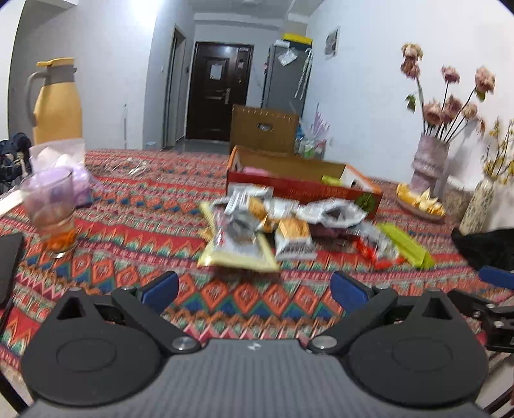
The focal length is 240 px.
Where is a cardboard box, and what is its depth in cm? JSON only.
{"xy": [265, 129], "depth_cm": 131.3}
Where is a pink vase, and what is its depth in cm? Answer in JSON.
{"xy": [430, 156], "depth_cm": 65.4}
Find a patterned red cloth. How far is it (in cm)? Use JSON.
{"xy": [141, 225], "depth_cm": 34.8}
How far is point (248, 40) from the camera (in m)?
3.768
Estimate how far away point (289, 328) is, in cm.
22.0
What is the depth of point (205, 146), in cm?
420.1
